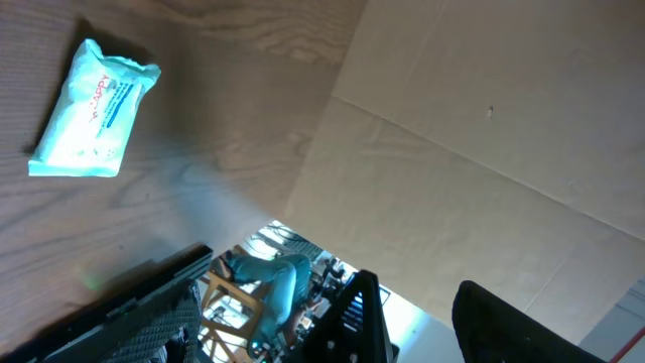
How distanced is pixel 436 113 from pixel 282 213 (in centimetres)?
50.1

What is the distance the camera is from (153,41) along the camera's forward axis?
0.331 meters

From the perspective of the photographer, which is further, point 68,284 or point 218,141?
point 218,141

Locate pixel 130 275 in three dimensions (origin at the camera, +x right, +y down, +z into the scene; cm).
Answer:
(-28.7, 13.8, 47.9)

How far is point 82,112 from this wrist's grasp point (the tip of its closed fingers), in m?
0.290

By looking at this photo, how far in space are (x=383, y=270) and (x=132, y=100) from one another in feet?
2.447

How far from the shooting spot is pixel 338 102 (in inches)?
32.85

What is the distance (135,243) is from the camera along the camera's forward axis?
0.455 metres

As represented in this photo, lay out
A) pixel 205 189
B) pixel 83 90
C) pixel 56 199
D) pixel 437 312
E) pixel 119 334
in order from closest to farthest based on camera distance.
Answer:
pixel 119 334 → pixel 83 90 → pixel 56 199 → pixel 205 189 → pixel 437 312

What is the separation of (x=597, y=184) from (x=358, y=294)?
2.112 feet

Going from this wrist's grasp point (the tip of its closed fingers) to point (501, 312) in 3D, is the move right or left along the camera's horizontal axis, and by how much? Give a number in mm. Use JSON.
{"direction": "right", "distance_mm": 41}

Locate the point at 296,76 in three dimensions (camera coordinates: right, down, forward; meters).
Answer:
(-0.054, -0.204, 0.632)

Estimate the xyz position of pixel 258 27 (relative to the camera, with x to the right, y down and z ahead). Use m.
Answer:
(-0.094, -0.219, 0.462)

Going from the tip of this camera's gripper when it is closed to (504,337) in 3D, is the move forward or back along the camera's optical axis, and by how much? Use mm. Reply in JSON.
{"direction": "back", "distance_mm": 24}

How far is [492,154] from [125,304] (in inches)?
29.03

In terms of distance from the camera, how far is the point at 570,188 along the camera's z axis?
0.664 metres

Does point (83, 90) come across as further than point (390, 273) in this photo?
No

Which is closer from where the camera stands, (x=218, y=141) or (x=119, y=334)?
(x=119, y=334)

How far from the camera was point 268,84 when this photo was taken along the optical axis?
0.559 metres

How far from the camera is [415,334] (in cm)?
340.5

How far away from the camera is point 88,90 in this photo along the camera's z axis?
27.2cm

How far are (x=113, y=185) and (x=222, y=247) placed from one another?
14.34 inches

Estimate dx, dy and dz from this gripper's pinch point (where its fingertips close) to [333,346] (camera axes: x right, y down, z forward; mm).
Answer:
(7, 97, 165)

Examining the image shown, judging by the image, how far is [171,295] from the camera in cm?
8.3

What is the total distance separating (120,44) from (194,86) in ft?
0.361

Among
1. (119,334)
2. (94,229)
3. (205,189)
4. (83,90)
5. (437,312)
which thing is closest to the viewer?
(119,334)

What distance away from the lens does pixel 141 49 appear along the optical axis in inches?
12.72
